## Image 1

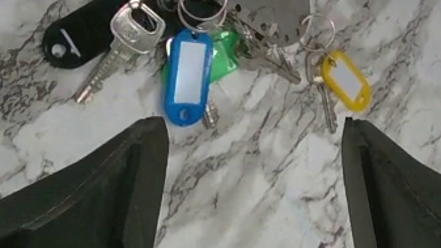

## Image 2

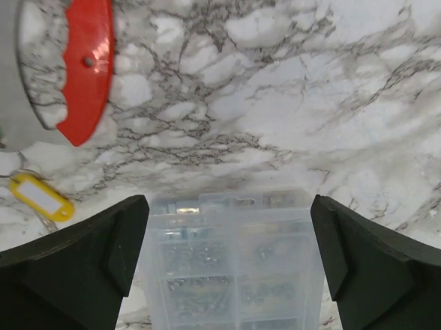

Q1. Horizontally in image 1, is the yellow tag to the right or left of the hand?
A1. right

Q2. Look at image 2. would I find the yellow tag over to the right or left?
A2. left

